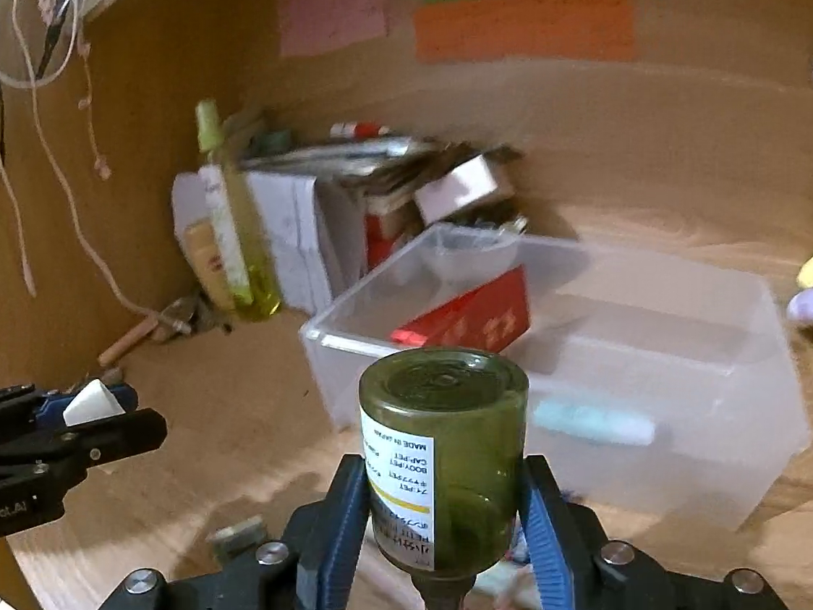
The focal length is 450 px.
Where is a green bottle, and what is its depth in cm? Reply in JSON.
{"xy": [445, 458], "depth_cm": 9.3}
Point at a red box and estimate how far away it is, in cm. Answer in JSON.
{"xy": [470, 317], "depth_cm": 28.3}
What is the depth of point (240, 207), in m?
0.358
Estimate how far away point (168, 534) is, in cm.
21.8
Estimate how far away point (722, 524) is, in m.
0.186
